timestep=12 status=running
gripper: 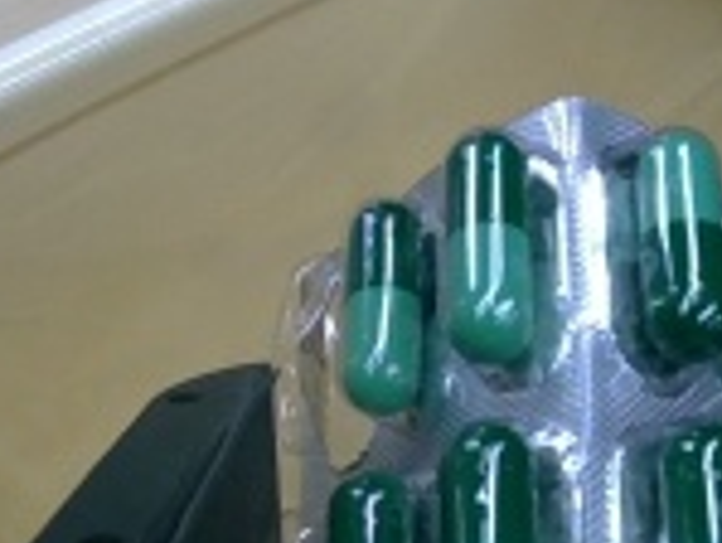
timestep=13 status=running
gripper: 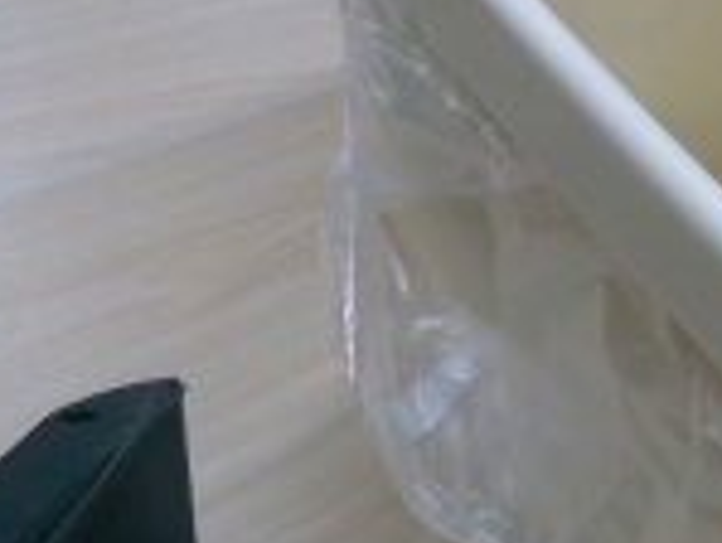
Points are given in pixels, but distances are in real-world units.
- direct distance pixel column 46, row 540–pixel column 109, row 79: 32cm
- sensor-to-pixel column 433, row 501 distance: 18cm
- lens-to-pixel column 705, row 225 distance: 13cm
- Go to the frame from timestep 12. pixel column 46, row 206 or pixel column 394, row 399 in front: pixel column 394, row 399
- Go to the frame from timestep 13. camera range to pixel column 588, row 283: 16cm
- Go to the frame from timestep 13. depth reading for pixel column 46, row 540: 7cm
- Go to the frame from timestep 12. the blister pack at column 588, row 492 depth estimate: 8cm
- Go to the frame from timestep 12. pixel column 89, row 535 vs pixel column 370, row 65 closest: pixel column 89, row 535
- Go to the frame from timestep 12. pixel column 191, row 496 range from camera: 8cm
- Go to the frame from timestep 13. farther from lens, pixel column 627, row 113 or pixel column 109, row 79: pixel column 109, row 79
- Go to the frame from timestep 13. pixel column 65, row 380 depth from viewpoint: 29cm
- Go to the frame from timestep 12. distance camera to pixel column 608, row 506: 8cm
